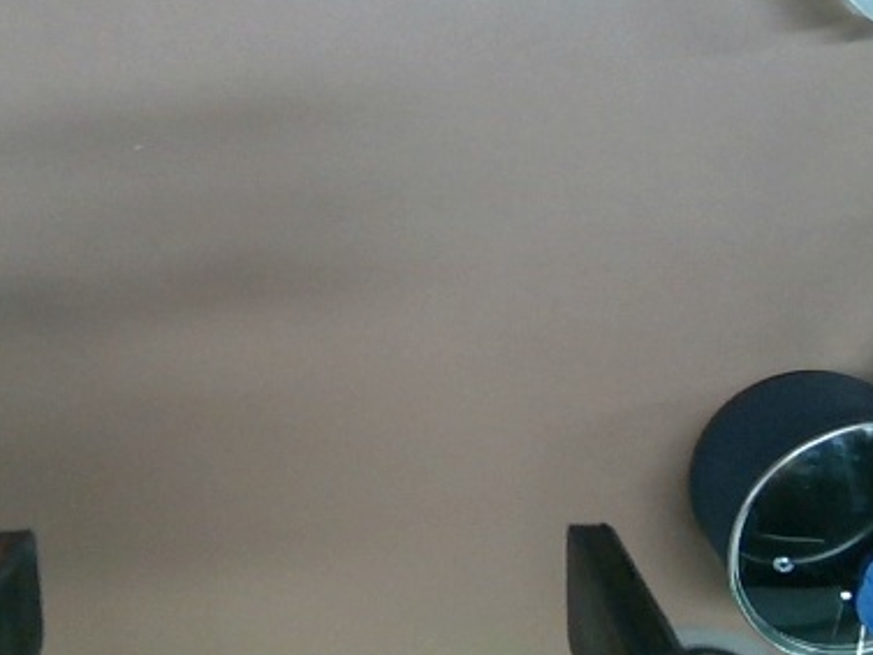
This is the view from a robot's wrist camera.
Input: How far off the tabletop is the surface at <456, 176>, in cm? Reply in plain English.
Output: It's 0.0 cm up.
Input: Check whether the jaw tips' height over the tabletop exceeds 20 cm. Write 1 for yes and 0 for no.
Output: 1
